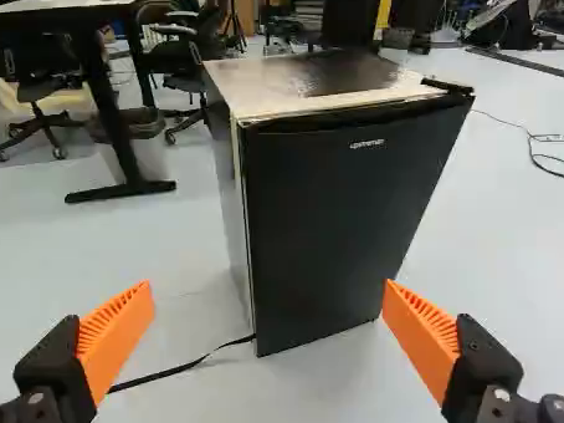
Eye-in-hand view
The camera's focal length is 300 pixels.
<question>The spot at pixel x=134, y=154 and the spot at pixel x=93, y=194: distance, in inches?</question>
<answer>13.2 inches</answer>
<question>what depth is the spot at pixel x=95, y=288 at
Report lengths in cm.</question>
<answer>113.8 centimetres</answer>
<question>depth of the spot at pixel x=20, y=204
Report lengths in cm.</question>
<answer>152.5 centimetres</answer>
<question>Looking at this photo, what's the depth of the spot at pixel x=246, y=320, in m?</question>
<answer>1.054 metres</answer>
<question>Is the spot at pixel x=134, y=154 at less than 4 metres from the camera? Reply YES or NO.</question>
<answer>YES</answer>
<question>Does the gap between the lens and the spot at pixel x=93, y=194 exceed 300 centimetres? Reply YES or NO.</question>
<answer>NO</answer>
